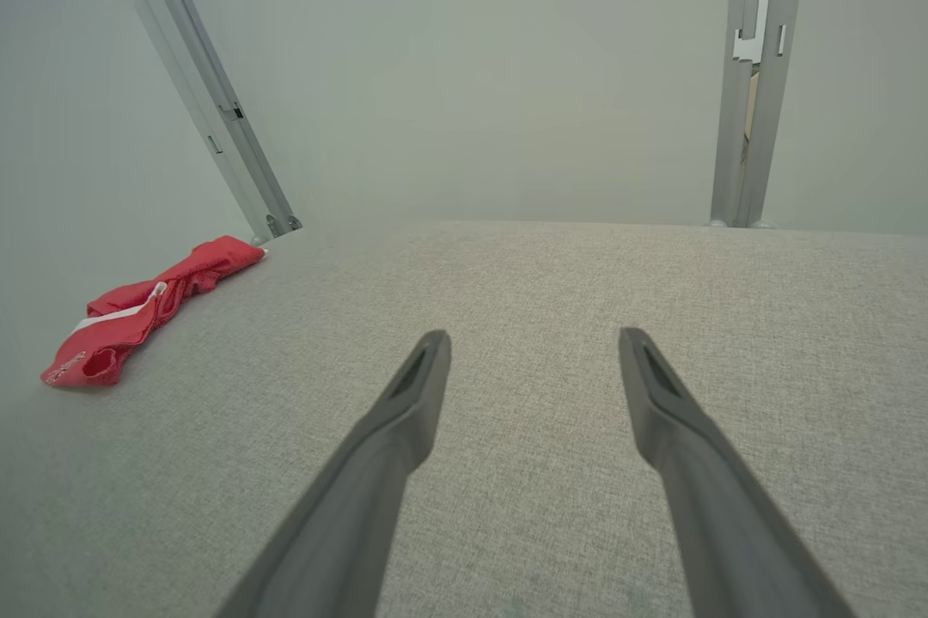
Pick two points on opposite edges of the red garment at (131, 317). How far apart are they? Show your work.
Actual span: about 21.5 cm
Opposite edges: (53, 384), (228, 236)
Span in the image = sqrt((228 - 53)^2 + (384 - 236)^2) = 229 px
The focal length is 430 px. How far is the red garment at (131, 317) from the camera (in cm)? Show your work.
Depth = focal length * actual span / span in the image = 430 * 21.5 / 229 = 40.4 cm
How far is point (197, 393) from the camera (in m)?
0.312
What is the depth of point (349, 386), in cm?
28.5
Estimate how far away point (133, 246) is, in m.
0.730
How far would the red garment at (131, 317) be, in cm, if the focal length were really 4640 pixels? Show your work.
Depth = focal length * actual span / span in the image = 4640 * 21.5 / 229 = 435.6 cm
